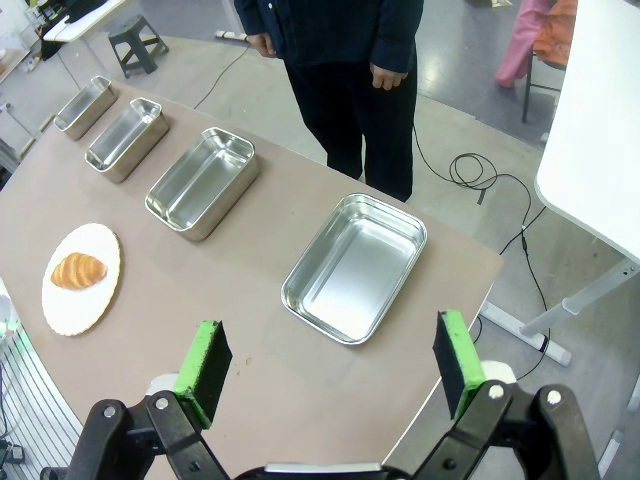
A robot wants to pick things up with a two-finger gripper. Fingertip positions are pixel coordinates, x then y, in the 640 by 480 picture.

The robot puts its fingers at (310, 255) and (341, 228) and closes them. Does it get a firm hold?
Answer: No

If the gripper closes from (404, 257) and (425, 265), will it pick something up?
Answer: Yes

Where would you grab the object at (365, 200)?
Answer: [[391, 280], [412, 290]]

